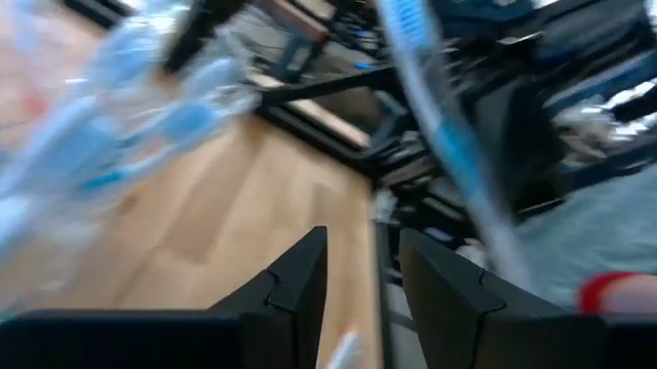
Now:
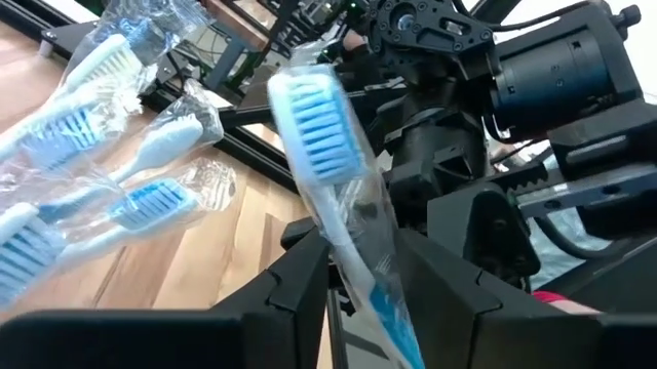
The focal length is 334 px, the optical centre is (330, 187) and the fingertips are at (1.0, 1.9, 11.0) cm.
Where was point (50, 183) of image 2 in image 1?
[119, 106]
